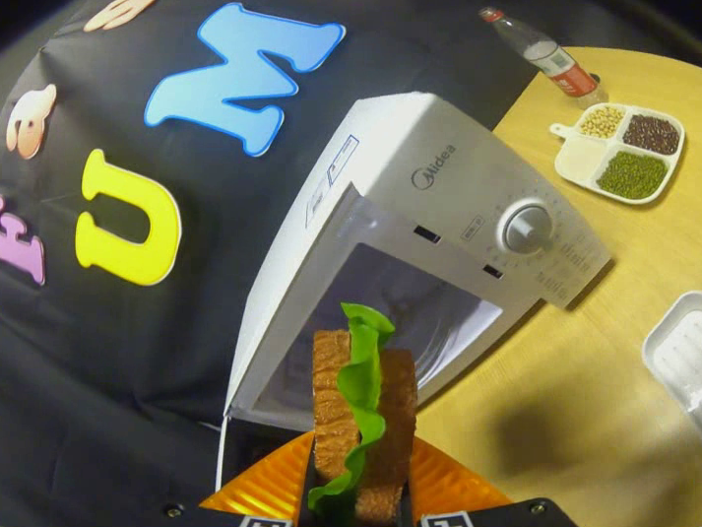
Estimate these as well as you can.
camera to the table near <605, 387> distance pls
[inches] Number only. 7.6
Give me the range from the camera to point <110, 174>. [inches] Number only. 20.2
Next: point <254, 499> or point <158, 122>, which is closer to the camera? point <254, 499>
